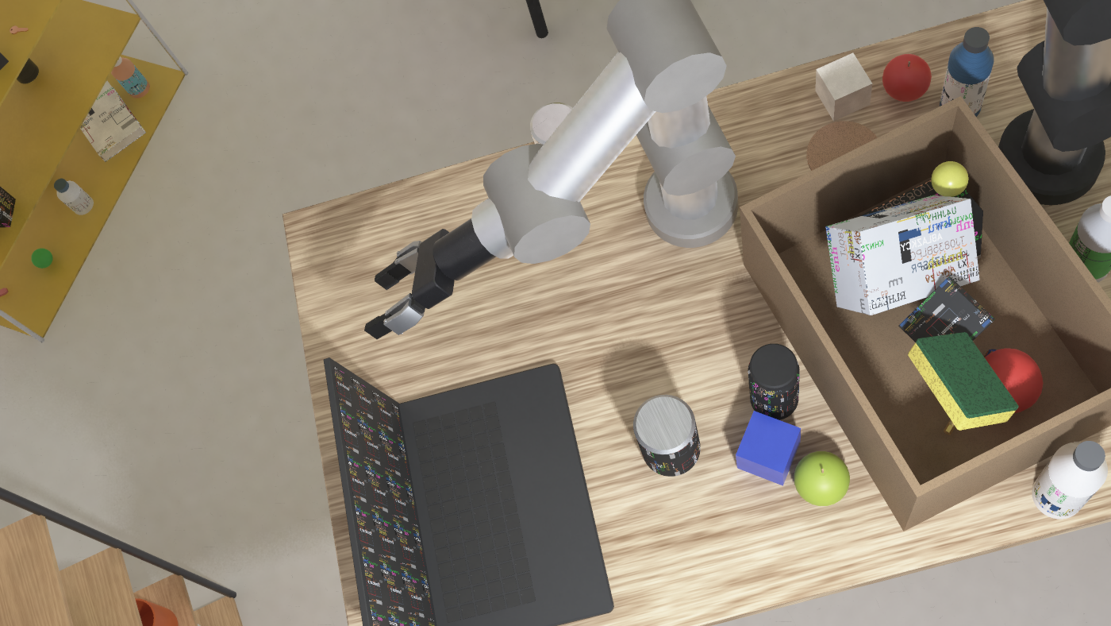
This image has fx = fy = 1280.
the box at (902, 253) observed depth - 5ft
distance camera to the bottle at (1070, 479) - 5ft
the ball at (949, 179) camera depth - 5ft
